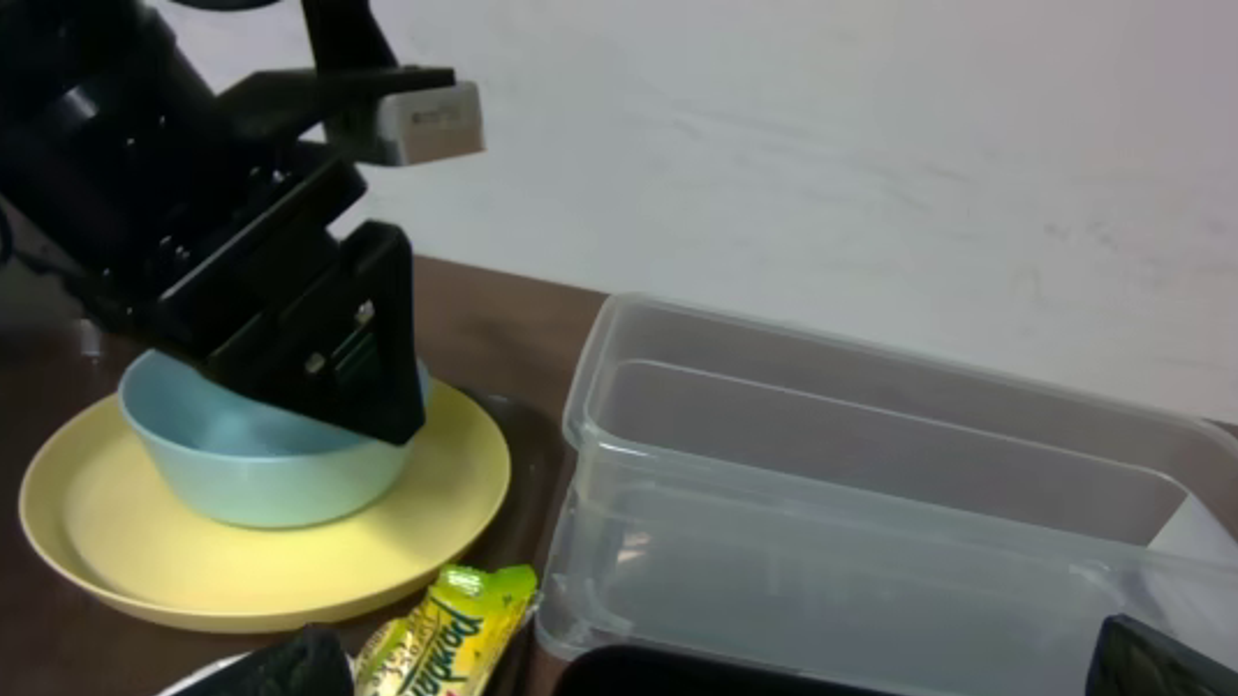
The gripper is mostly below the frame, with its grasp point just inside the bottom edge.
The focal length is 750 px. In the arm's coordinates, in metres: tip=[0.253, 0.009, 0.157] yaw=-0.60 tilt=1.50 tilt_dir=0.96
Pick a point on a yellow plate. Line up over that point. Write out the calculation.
Yellow plate: at (193, 574)
Spot straight below the gripper: below the image
Gap right in the image ≈ -0.170 m
Gap up in the image ≈ 0.150 m
Image right, in the arm's axes = (cos(yaw), sin(yaw)) = (cos(-0.60), sin(-0.60)) = (0.825, -0.565)
Image up, in the arm's axes = (-sin(yaw), cos(yaw)) = (0.565, 0.825)
Move = gap right × image right + gap up × image up = -0.170 × (0.825, -0.565) + 0.150 × (0.565, 0.825) = (-0.056, 0.220) m
New position = tip + move = (0.253, 0.009) + (-0.056, 0.220) = (0.197, 0.229) m
Length of the move = √((-0.056)² + 0.220²) = 0.227 m
Lined up already (within 0.02 m)? 0.227 ≥ 0.02, so no
